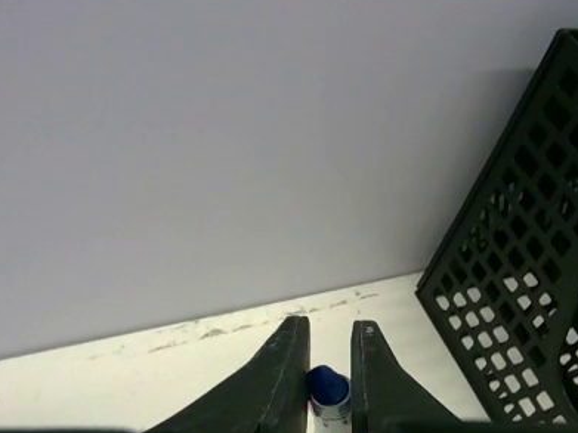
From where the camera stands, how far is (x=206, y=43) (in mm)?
302

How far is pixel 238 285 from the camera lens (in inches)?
18.20

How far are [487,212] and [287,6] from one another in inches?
8.84

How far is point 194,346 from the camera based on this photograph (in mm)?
457

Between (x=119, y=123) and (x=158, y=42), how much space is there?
0.051 m

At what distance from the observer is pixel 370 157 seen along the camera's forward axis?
1.342ft

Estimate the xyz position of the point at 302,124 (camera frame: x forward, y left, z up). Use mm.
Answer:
(364, -9, 56)

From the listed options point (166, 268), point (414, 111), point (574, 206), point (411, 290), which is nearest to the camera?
point (574, 206)

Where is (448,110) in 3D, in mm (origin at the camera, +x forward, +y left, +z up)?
(401, -112, 74)

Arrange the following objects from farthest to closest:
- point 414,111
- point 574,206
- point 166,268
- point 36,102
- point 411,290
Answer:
point 411,290 → point 166,268 → point 414,111 → point 574,206 → point 36,102

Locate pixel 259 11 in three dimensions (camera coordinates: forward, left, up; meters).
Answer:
(0.299, 0.014, 0.101)

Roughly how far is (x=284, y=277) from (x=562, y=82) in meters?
0.253

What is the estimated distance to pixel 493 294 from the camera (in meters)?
0.439

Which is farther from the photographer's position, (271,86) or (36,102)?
(271,86)

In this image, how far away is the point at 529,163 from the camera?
0.382 m

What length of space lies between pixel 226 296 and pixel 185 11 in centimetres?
24.1

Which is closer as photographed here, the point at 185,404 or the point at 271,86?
the point at 271,86

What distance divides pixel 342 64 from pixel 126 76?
0.119 meters

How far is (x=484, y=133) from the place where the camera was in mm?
436

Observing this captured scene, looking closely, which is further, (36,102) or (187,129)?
(187,129)

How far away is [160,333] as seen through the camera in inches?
18.15

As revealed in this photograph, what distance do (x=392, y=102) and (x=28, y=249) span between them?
9.50 inches

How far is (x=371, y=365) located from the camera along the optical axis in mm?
106
